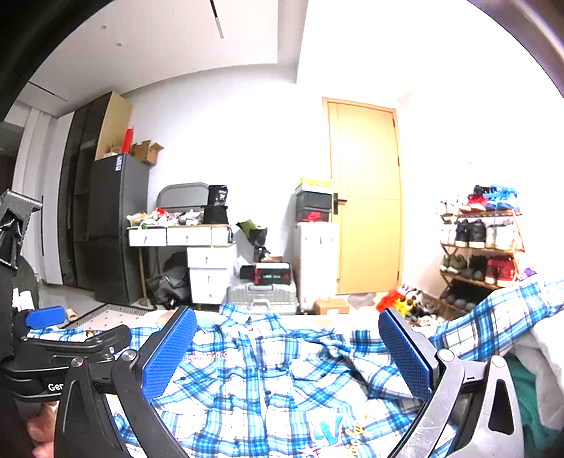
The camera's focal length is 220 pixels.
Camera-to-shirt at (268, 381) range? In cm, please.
around 35 cm
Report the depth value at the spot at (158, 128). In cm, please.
around 184 cm
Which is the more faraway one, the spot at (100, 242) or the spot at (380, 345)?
the spot at (100, 242)
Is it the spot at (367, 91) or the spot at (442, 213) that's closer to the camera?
the spot at (442, 213)
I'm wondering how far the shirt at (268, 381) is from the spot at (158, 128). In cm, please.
around 256 cm
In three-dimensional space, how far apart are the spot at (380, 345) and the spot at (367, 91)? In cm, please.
around 260 cm
